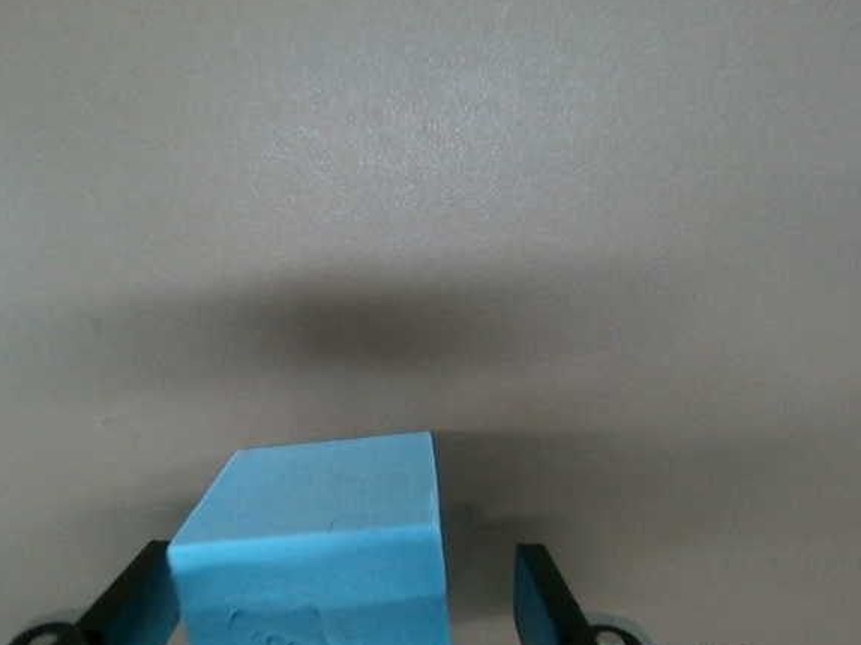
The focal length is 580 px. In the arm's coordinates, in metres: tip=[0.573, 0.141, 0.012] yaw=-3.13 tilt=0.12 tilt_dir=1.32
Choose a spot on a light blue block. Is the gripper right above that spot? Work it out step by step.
Light blue block: at (306, 561)
Spot straight below the gripper: (349, 556)
Error right in the picture ≈ -0.005 m
Error up in the picture ≈ 0.022 m
Picture right, in the arm's axes = (cos(yaw), sin(yaw)) = (cos(-3.13), sin(-3.13)) = (-1.000, -0.012)
Picture up, in the arm's axes = (-sin(yaw), cos(yaw)) = (0.012, -1.000)
Move = error right · picture right + error up · picture up = -0.005 · (-1.000, -0.012) + 0.022 · (0.012, -1.000) = (0.005, -0.022) m
Target = tip + move = (0.573, 0.141) + (0.005, -0.022) = (0.578, 0.119) m
Distance to move = √(0.005² + (-0.022)²) = 0.023 m
Lined up (within 0.02 m)? 0.023 ≥ 0.02, so no
